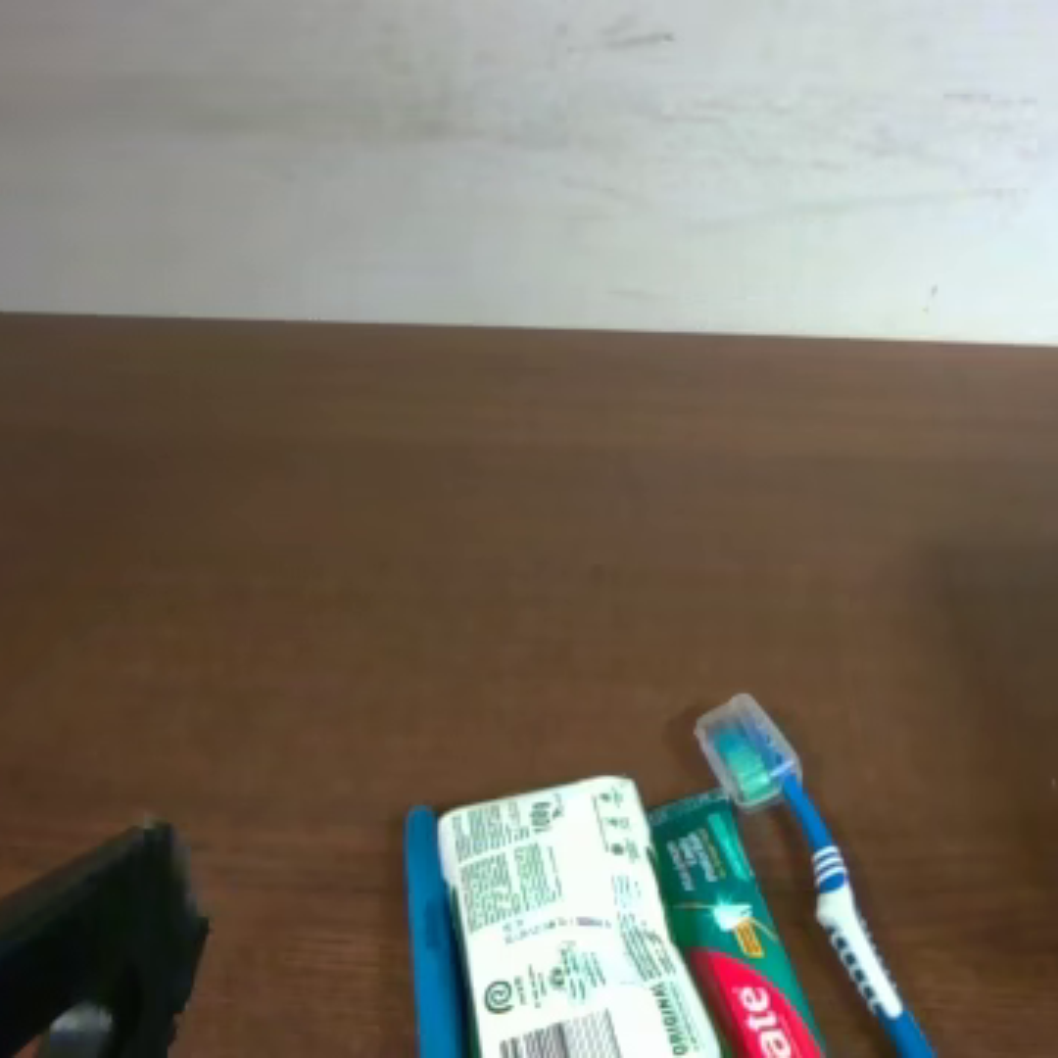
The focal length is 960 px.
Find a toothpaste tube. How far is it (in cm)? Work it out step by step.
Position in the image: (580, 985)
Edge pixels: (463, 950), (663, 916)
Apparent size = √((663 - 463)² + (950 - 916)²) = 203 px
True size ≈ 4.9 cm
Distance from the camera = focal length · true size / apparent size = 960 · 4.9 / 203 = 23.2 cm
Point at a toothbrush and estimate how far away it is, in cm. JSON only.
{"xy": [750, 750], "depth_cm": 30.4}
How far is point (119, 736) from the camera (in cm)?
31.9
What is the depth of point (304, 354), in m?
0.57
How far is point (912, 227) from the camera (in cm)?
56.7
